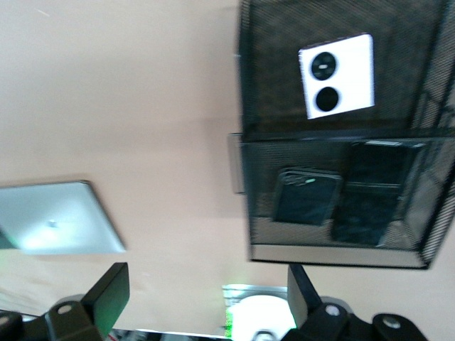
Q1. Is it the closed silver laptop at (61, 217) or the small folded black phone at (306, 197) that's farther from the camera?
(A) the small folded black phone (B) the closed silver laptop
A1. B

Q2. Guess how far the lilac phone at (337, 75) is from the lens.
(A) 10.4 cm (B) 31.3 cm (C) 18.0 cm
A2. B

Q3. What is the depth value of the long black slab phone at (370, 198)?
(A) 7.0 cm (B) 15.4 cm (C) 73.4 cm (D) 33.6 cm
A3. D

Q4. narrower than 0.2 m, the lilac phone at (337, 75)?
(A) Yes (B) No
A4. A

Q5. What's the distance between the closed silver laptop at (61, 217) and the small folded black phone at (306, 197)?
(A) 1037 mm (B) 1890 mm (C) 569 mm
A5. C

